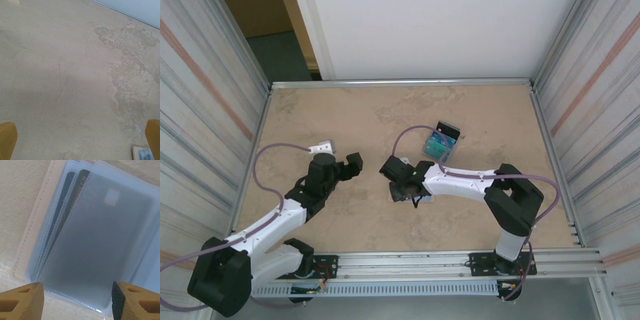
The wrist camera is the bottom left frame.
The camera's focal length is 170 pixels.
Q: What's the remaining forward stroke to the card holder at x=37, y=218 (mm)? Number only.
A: 49
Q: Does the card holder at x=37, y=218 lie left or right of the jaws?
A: left
